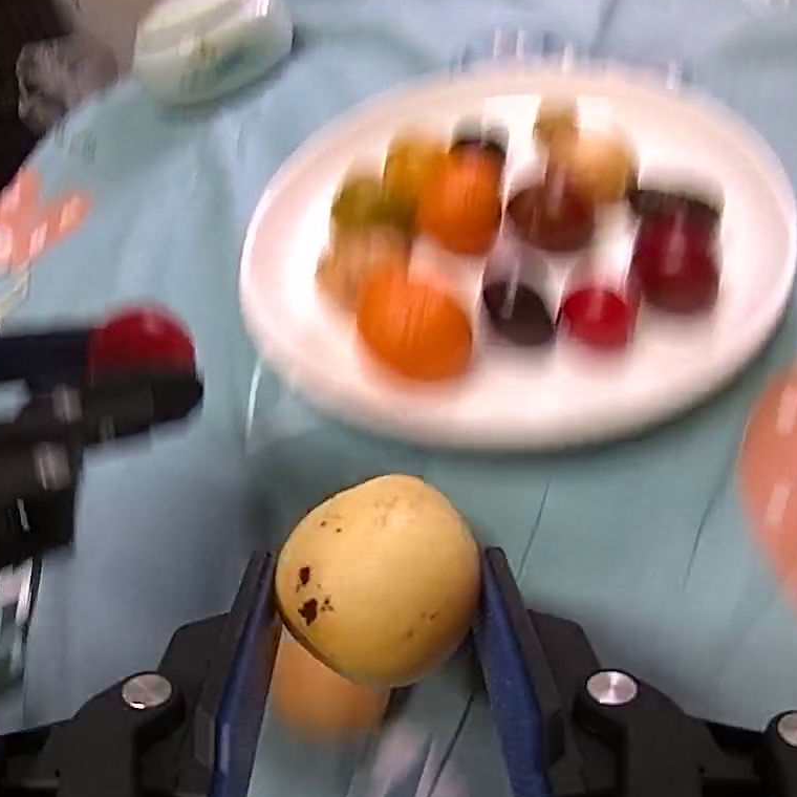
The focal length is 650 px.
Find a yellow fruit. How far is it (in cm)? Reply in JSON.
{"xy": [381, 574], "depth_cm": 9.7}
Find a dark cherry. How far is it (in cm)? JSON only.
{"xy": [550, 214], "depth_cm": 25.6}
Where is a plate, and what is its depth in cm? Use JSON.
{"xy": [346, 380], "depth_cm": 24.8}
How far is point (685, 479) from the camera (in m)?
0.21
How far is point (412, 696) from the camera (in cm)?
19.9
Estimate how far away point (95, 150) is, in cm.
48.2
